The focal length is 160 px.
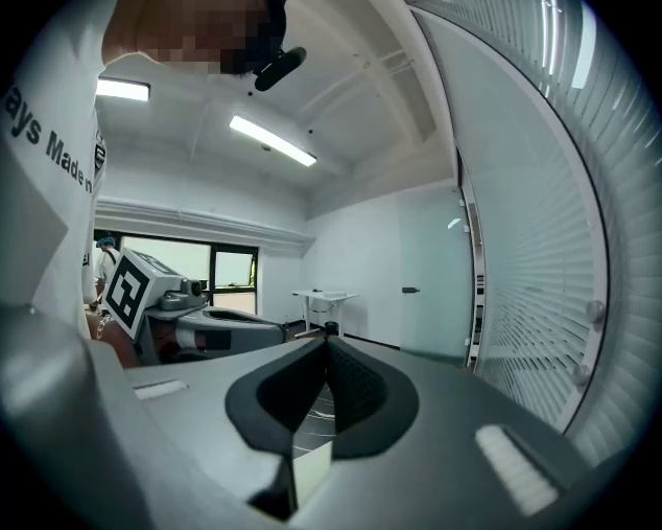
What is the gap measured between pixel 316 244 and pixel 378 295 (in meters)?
1.75

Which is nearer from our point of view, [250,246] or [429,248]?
[429,248]

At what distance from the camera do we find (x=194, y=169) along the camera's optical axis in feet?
6.29

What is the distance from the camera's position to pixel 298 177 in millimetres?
3194

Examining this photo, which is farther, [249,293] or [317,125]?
[249,293]

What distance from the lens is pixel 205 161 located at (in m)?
2.02

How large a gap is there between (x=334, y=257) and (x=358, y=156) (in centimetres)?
205.4

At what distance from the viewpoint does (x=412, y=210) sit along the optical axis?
2.04 metres

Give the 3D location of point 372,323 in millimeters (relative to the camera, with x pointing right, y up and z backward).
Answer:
(669, -952, -2463)

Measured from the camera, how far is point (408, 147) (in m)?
2.18

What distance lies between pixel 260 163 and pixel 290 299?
294.3 cm

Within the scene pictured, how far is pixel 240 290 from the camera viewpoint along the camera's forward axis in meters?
2.98

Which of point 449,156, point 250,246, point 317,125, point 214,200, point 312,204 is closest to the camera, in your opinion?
point 449,156

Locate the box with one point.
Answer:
(310, 470)

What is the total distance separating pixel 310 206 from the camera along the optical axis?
372.1 cm

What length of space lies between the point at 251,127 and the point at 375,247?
7.643 ft

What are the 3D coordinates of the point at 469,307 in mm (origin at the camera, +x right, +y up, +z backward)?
(1669, -527, -1543)

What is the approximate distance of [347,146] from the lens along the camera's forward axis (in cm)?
243.9
